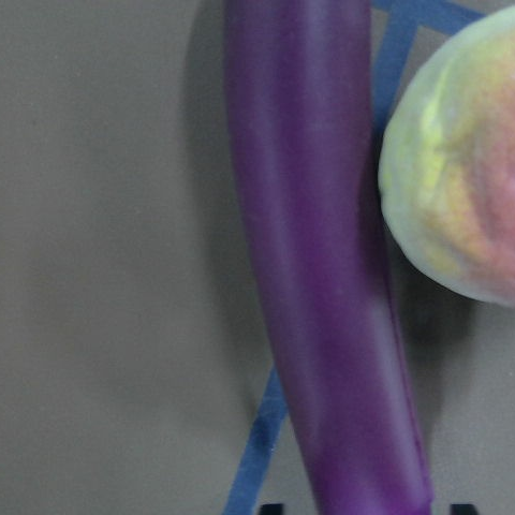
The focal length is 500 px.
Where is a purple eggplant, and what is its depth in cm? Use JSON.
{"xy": [296, 74], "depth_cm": 12.3}
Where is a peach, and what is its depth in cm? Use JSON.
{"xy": [504, 129], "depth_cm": 9.8}
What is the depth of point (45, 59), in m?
0.156
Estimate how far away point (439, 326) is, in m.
0.169
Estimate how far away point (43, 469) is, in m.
0.167
